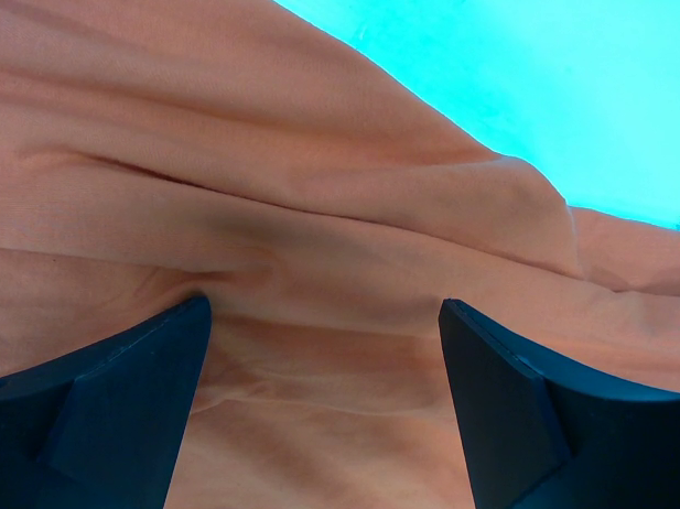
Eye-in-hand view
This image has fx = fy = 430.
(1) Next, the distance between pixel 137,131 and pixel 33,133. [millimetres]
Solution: 27
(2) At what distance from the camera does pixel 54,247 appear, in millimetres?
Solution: 126
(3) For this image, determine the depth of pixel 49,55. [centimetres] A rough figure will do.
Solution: 12
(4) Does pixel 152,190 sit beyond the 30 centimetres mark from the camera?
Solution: Nope.
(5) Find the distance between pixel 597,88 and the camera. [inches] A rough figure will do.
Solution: 7
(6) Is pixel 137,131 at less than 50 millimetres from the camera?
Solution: Nope.
